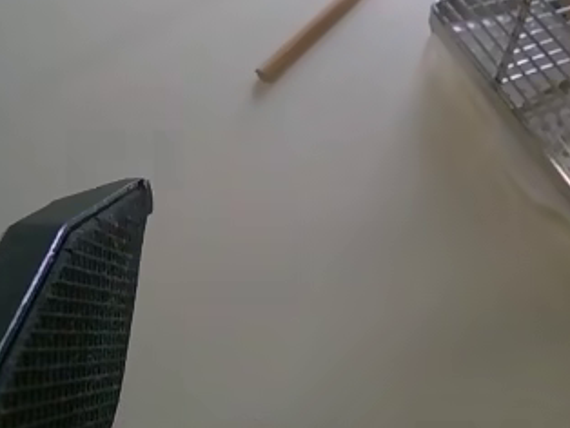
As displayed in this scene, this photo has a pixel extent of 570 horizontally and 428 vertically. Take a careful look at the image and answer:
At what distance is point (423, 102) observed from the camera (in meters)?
0.370

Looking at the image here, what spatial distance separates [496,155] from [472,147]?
12 mm

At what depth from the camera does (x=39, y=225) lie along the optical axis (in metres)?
0.078

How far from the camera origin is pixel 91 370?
0.258ft

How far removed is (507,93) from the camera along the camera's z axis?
1.198 feet

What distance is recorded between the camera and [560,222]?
1.082ft

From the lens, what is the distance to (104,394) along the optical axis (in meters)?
0.083

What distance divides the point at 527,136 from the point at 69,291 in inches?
12.40

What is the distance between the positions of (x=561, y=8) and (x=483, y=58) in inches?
2.15

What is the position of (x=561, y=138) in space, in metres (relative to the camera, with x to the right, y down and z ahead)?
(0.136, -0.037, 0.348)

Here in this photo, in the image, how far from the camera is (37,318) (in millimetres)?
66

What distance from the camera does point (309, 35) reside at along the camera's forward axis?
394 mm

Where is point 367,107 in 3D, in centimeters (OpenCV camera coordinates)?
(4.3, -5.5, 36.7)

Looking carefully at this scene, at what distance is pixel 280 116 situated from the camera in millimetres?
363

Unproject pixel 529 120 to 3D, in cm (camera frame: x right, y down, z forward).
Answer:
(12.3, -4.7, 35.7)

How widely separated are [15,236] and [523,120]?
31.9 cm
